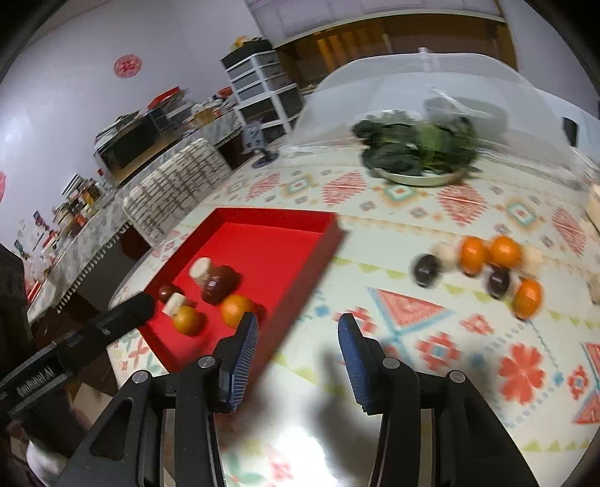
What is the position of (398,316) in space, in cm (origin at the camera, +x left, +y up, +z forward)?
(-8.8, -5.1, 18.1)

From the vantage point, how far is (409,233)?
9.38 inches

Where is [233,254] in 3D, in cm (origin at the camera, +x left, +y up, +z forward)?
(9.1, 0.6, 32.3)

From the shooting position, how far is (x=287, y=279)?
0.834 feet

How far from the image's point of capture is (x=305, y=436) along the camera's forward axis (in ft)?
0.450

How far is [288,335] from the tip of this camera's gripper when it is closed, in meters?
0.087

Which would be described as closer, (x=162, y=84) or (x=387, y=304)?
(x=387, y=304)

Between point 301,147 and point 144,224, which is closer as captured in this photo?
point 301,147

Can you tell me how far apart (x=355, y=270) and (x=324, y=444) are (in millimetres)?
168

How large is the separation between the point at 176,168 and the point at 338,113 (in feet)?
1.786

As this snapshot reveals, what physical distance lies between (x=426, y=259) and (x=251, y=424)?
0.688ft

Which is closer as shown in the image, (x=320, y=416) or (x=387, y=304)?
(x=320, y=416)

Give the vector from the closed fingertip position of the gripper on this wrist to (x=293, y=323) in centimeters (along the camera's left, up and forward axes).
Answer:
(0.5, -2.6, 8.5)

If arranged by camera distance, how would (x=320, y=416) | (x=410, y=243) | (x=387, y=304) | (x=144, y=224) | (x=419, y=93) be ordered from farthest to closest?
1. (x=144, y=224)
2. (x=419, y=93)
3. (x=410, y=243)
4. (x=387, y=304)
5. (x=320, y=416)

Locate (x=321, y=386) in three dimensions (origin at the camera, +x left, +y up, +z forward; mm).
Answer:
(-20, -103, 163)

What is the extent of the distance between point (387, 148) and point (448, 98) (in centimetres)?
30.1

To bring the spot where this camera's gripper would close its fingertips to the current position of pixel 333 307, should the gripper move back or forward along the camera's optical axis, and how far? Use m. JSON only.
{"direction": "forward", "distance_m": 0.083}

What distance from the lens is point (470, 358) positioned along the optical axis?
0.423 ft

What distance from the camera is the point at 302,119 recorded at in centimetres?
48.8

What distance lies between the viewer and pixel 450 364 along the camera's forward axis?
134mm

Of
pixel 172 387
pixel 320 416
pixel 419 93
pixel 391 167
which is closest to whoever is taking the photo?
pixel 172 387

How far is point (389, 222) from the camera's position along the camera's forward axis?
262 mm

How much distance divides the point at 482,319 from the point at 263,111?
1631 millimetres

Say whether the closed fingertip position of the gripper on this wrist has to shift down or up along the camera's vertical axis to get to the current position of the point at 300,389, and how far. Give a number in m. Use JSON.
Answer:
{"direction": "down", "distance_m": 0.071}

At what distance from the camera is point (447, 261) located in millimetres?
179

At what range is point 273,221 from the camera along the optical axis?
31.9 cm

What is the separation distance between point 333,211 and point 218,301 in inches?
7.64
